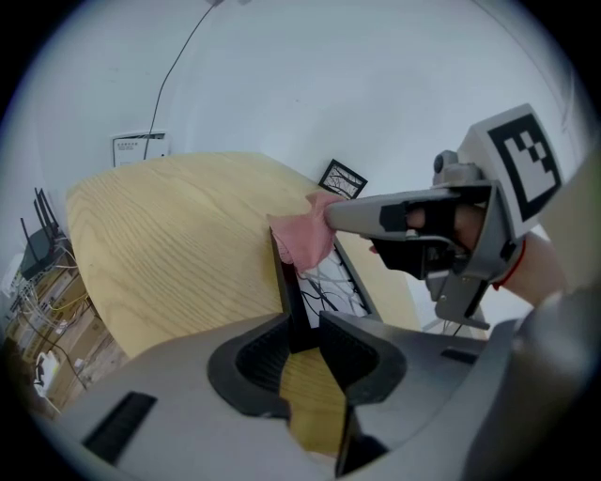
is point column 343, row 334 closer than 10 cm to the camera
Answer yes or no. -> Yes.
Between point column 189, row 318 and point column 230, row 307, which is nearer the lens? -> Point column 189, row 318.
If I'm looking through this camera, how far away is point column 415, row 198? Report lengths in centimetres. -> 7.1 cm.
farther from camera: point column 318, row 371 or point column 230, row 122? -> Point column 230, row 122.
